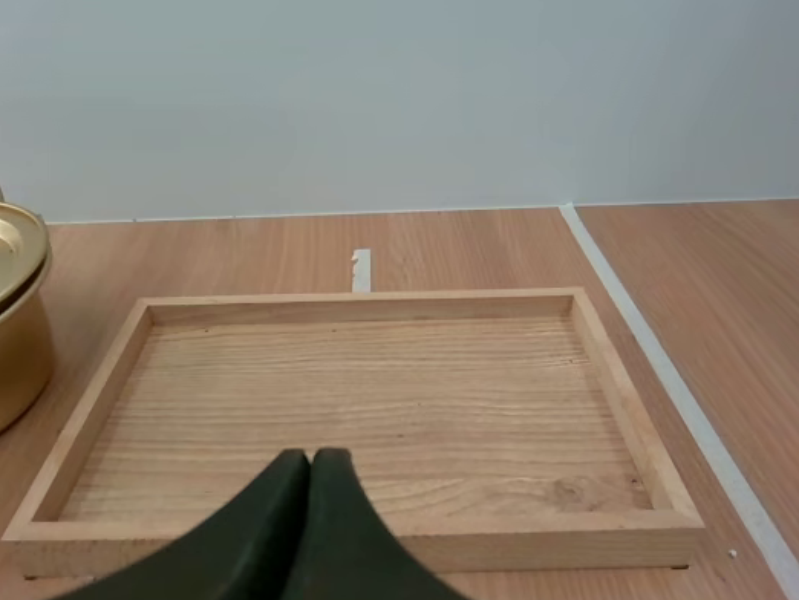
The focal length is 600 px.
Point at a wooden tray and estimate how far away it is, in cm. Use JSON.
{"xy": [487, 410], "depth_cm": 28.4}
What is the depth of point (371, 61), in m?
0.41
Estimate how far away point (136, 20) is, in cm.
38.7
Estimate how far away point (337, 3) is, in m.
0.38
